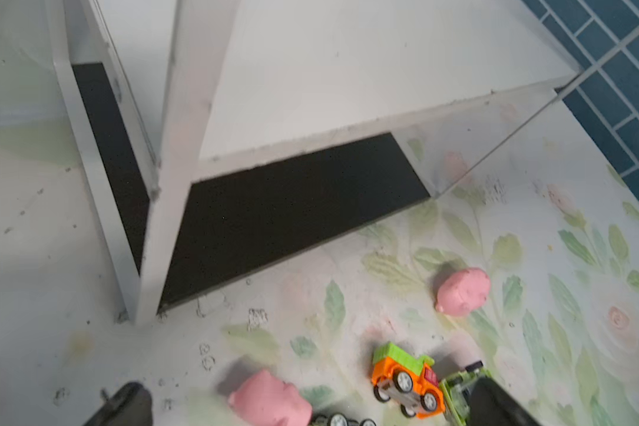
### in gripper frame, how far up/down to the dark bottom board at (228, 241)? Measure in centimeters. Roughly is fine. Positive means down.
+9

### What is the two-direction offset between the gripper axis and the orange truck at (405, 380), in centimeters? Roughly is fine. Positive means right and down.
+7, +16

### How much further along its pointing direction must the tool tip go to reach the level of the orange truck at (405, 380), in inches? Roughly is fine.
5

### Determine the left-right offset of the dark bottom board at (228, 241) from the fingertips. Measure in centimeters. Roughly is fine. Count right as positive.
-6

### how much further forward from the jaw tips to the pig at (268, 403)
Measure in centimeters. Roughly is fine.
9

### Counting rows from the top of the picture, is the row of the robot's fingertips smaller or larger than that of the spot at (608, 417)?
smaller

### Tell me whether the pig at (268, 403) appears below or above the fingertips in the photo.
below

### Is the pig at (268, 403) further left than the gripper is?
yes

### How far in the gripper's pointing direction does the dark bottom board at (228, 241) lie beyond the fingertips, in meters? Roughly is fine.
0.17

